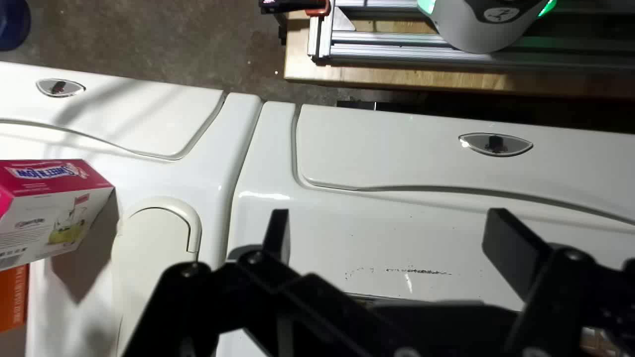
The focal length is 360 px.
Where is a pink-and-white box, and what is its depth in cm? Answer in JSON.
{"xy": [49, 211], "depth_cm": 45.6}
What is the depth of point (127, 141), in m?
0.562
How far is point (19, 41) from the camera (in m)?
1.624
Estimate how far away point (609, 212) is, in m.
0.434
